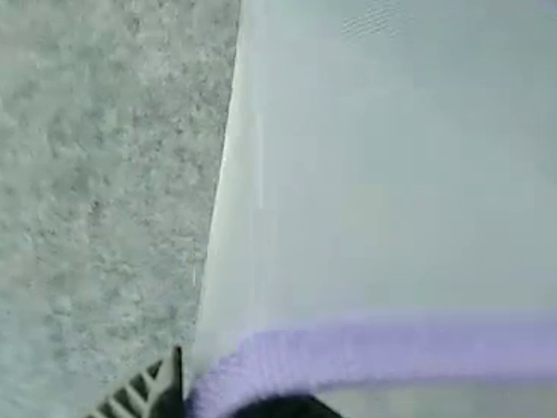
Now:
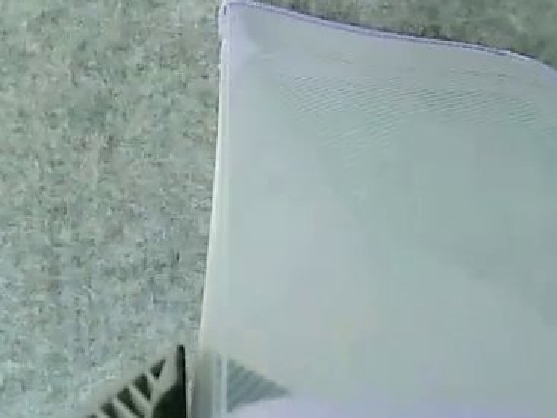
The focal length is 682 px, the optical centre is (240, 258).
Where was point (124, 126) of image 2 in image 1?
[108, 190]
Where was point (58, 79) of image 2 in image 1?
[37, 152]
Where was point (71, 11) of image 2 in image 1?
[42, 83]
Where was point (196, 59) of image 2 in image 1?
[167, 117]
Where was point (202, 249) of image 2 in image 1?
[198, 300]
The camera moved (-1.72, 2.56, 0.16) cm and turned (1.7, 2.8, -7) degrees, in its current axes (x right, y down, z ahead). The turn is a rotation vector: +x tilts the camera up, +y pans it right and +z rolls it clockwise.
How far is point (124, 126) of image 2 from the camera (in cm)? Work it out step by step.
Same point in image 1: (108, 190)
Lens distortion: small
With the camera's turn undone = (108, 190) rotated by (-1.7, -2.8, 7) degrees = (82, 192)
Shift in y = 192 − 126 = 66 px
Pixels from centre = 192 − 258 = -66 px
Depth = (focal length × move down − pixels from centre × move ahead) / shift = (682 × 2.56 − (-66) × 0.16) / 66 = (1745.92 − (-10.56)) / 66 = 1756.48 / 66 = 26.6 cm
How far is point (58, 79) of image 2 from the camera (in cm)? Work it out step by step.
Same point in image 1: (37, 152)
Lens distortion: small
With the camera's turn undone = (37, 152) rotated by (-1.7, -2.8, 7) degrees = (15, 145)
Shift in y = 145 − 79 = 66 px
Pixels from centre = 145 − 258 = -113 px
Depth = (focal length × move down − pixels from centre × move ahead) / shift = (682 × 2.56 − (-113) × 0.16) / 66 = (1745.92 − (-18.08)) / 66 = 1764 / 66 = 26.7 cm
